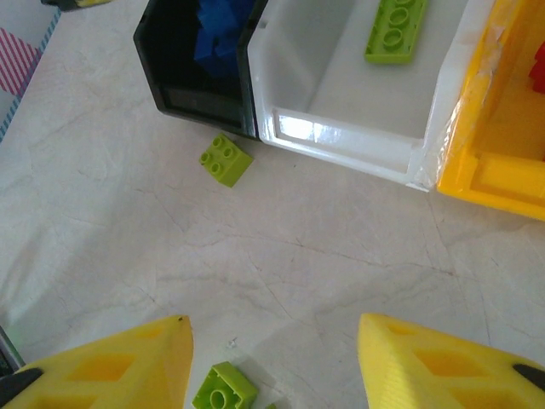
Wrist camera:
Find the real distance, not the image one, between the long lime brick seen at (396,30) and the orange bin seen at (494,183). Answer in m.
Answer: 0.132 m
Tell me which of the white bin seen at (341,136) and the orange bin seen at (494,183) is more distant from the lens.
Answer: The white bin
Tell me how far into the scene the long lime brick seen at (396,30) sits, measured from the camera. Answer in m.
Answer: 0.229 m
depth of pixel (429,129)
Answer in m.
Answer: 0.163 m
dist pixel (246,282) to the white bin seen at (341,136)? Answer in m.
Answer: 0.130 m
